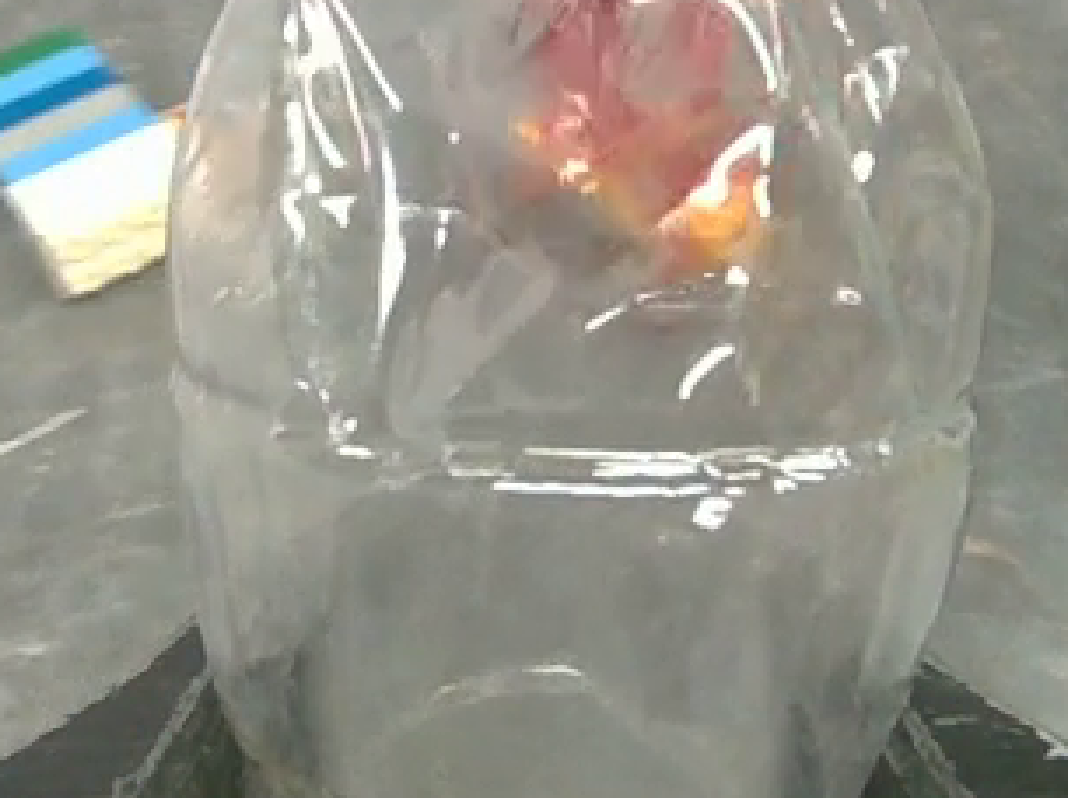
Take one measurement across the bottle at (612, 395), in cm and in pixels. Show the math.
Actual size ≈ 4.7 cm
Opposite edges: (176, 395), (964, 395)
Size in pixels = 964 − 176 = 788 px
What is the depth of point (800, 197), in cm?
8.3
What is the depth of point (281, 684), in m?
0.09
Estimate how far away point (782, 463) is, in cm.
8.3
